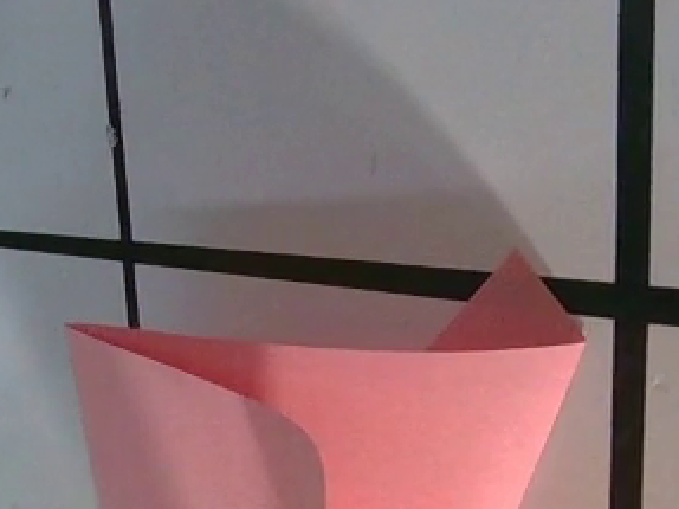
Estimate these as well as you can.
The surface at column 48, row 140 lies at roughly 187 millimeters from the camera.
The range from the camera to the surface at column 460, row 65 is 113 millimeters.
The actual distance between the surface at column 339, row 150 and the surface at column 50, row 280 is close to 90 millimeters.
